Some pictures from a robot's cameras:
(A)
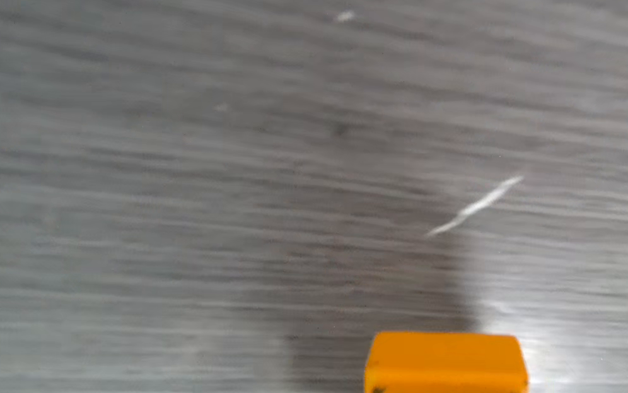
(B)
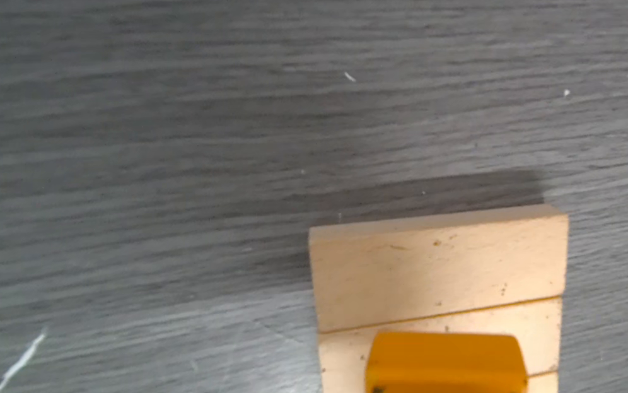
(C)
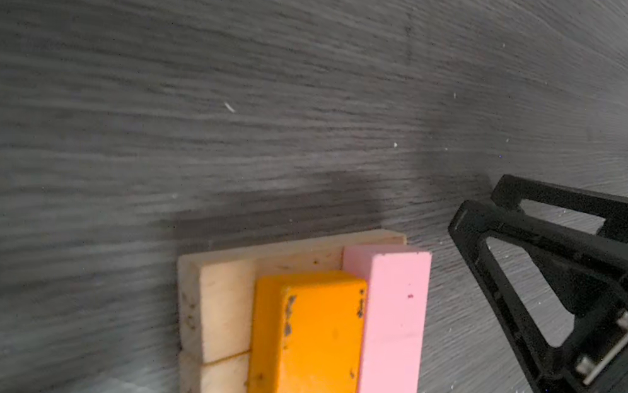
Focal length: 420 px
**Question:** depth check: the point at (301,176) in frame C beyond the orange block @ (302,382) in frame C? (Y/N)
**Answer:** Y

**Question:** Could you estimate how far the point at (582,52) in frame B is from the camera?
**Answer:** Maybe 11 cm.

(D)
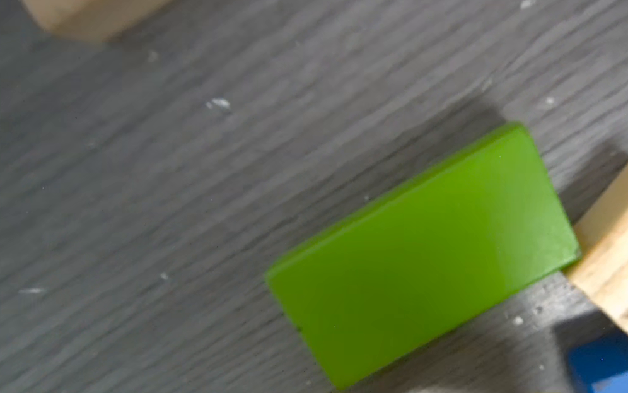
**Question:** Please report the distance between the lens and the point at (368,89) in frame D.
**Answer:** Somewhere near 9 cm.

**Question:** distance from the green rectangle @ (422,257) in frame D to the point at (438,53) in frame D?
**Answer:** Best guess: 4 cm.

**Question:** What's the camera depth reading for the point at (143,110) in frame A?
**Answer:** Around 9 cm.

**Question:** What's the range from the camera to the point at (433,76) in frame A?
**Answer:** The camera is 8 cm from the point at (433,76) in frame A.

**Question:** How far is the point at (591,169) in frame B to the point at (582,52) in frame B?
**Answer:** My estimate is 3 cm.

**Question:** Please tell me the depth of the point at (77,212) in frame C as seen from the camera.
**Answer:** About 12 cm from the camera.

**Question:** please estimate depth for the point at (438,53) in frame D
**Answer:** Roughly 9 cm from the viewpoint.

